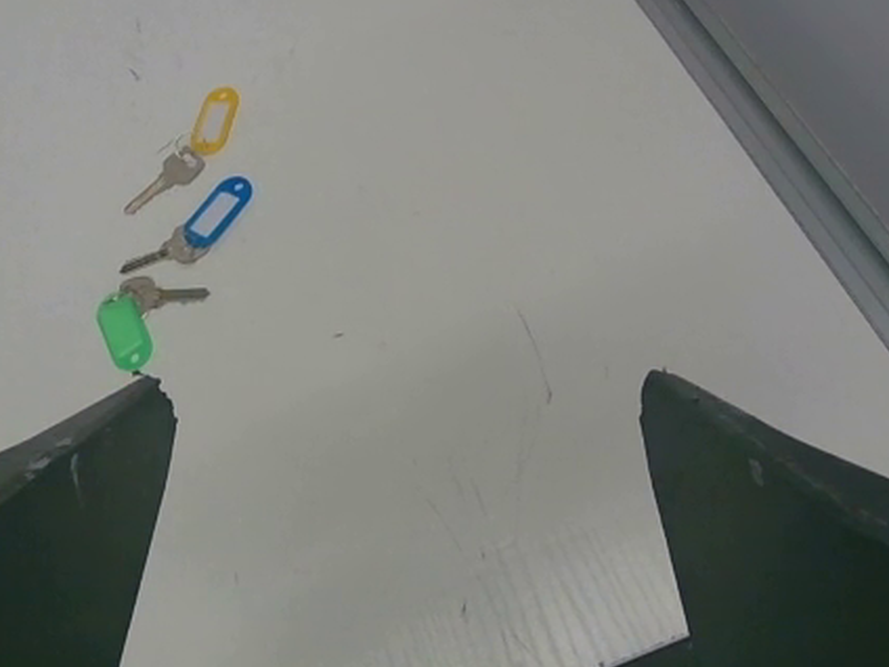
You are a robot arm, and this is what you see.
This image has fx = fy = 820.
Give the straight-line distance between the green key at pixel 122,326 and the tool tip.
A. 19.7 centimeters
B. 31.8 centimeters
B. 31.8 centimeters

